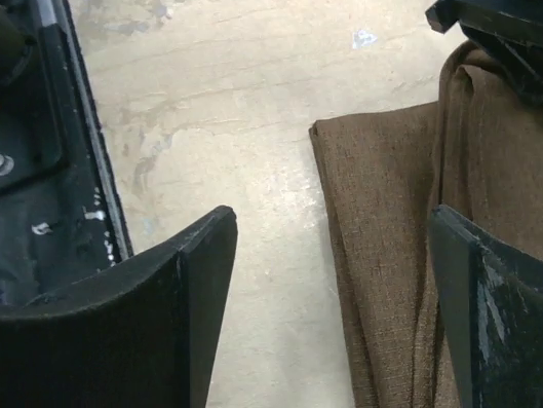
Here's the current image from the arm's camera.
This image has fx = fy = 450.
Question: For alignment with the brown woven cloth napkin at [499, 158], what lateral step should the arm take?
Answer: Seen from the wrist camera, the brown woven cloth napkin at [499, 158] is offset from the fingertips by 3.5 in right.

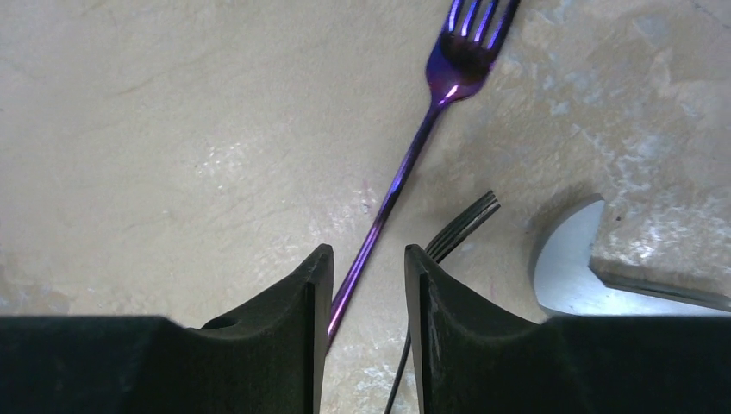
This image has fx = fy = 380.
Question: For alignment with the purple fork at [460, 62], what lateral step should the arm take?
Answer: Seen from the wrist camera, the purple fork at [460, 62] is offset from the fingertips by 1.4 in right.

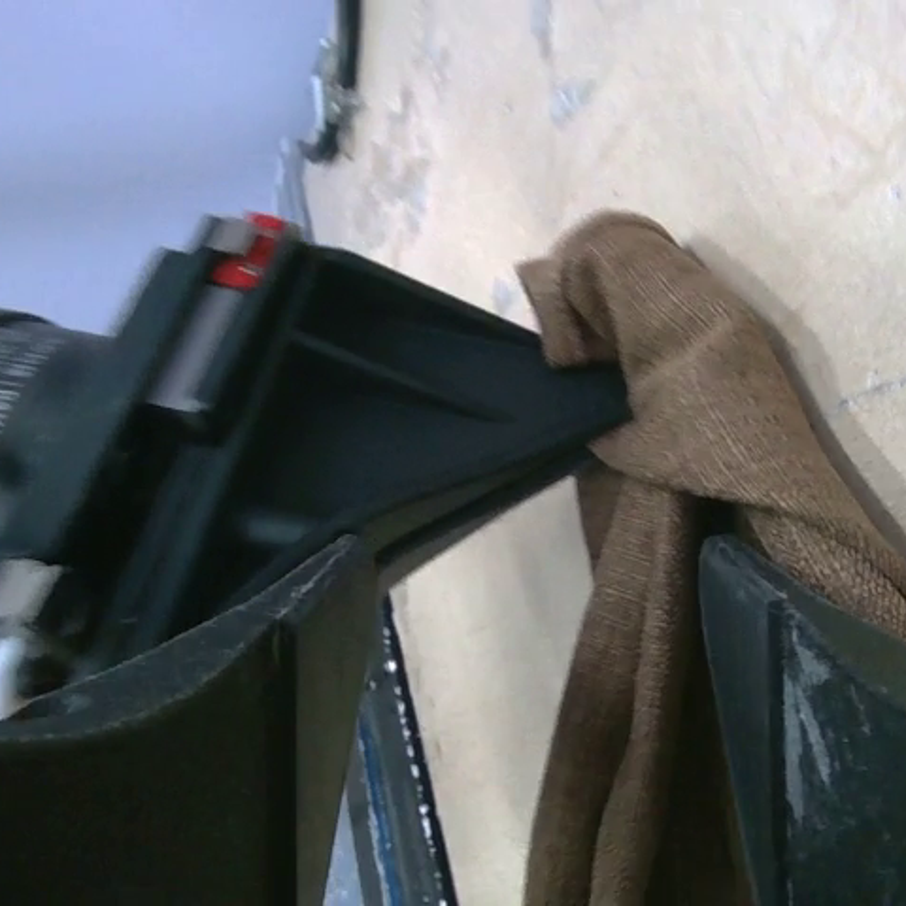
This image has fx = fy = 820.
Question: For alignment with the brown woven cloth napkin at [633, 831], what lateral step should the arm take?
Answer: Seen from the wrist camera, the brown woven cloth napkin at [633, 831] is offset from the fingertips by 0.7 in right.

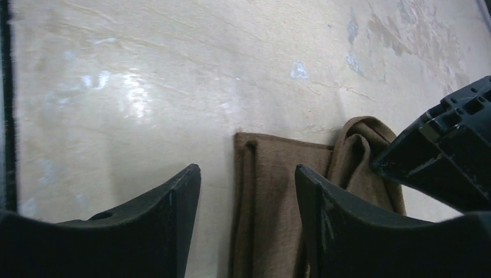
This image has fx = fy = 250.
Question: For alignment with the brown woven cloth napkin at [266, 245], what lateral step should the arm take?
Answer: Seen from the wrist camera, the brown woven cloth napkin at [266, 245] is offset from the fingertips by 0.5 in right.

